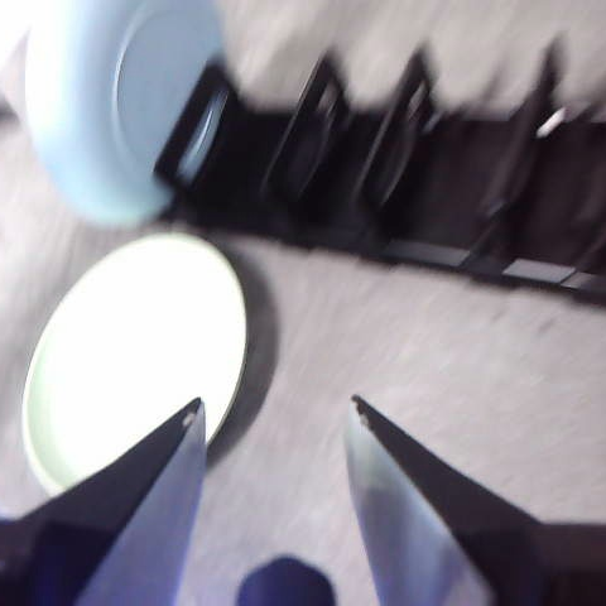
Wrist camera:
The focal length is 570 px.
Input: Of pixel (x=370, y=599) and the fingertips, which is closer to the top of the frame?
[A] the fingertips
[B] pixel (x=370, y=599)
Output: A
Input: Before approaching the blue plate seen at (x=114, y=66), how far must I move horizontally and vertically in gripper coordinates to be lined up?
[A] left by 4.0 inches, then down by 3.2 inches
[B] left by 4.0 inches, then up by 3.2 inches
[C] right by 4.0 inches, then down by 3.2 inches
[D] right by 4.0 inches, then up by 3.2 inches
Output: B
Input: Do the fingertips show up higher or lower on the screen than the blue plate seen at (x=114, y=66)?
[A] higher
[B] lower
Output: B
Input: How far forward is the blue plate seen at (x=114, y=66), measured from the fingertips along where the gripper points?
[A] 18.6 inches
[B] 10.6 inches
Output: B
